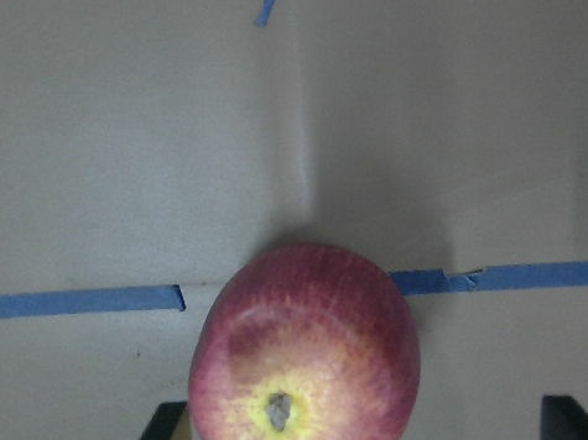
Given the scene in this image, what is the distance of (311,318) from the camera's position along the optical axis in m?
0.161

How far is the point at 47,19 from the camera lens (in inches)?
8.15

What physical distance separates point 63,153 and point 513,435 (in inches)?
8.20

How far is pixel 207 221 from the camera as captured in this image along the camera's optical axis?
0.221 meters

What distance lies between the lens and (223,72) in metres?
0.205

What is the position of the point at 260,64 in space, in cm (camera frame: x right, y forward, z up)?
(-1.2, 20.3, 5.5)

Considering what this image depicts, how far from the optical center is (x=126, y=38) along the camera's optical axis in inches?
8.11

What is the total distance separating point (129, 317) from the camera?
0.235 m

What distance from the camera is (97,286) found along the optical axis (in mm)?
232

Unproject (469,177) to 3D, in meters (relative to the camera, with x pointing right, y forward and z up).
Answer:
(0.064, 0.206, 0.015)

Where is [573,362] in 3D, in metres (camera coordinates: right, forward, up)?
(0.109, 0.221, -0.056)

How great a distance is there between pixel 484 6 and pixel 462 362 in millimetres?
133

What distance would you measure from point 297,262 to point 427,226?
0.058 metres

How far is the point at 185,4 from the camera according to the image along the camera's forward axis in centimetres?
20.1

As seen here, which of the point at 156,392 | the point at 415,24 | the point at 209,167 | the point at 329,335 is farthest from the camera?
the point at 156,392

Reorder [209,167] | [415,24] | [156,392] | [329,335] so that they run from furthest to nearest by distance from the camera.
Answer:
[156,392] > [209,167] > [415,24] > [329,335]

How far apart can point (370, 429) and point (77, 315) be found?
133 mm

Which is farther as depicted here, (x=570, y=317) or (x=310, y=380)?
(x=570, y=317)

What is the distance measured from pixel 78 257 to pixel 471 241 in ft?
0.497

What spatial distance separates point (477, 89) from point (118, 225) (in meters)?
0.142

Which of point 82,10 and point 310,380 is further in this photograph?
point 82,10

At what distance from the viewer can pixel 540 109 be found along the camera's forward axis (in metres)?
0.197

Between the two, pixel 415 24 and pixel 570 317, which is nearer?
pixel 415 24
